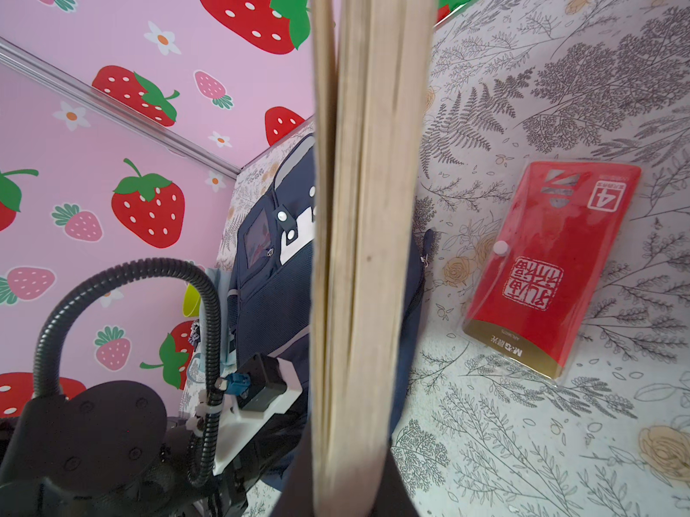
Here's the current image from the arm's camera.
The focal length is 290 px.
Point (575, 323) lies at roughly 21.8 cm from the camera.
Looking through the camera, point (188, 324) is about 80.2 cm away.
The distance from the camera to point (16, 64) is 60.7 cm.
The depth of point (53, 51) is 60.6 cm.
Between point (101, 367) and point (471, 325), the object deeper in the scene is point (101, 367).
